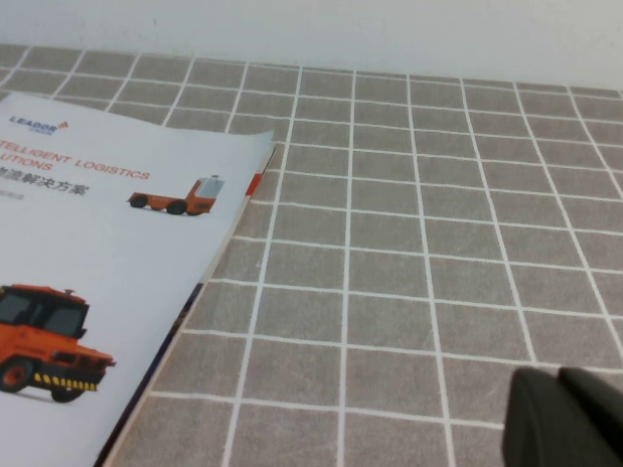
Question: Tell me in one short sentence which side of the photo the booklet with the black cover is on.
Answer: The booklet's cover is mostly white, not black, and it is on the left side.

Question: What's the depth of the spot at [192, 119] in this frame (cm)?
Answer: ~47.9 cm

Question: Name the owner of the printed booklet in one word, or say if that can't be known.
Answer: Unknown

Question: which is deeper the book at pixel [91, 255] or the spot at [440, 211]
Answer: the spot at [440, 211]

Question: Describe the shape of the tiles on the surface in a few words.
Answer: Flat and rectangular

